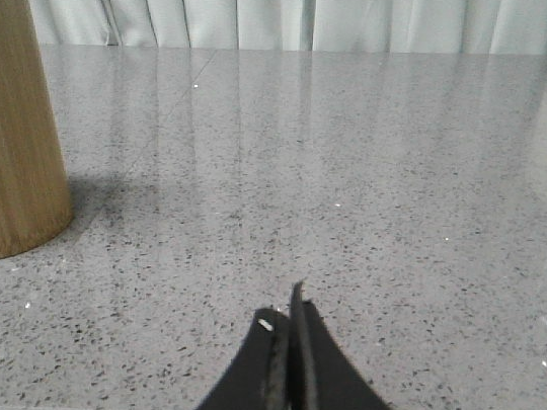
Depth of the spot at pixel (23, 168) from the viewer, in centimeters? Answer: 25.4 centimeters.
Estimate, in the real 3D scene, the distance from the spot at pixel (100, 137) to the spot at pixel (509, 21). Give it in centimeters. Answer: 58.5 centimeters.
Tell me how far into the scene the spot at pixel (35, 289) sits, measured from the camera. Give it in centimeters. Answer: 24.2 centimeters.
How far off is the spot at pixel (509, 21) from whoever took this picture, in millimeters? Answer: 702 millimeters.
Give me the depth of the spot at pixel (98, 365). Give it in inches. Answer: 7.9 inches.
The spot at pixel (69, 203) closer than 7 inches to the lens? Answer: No.
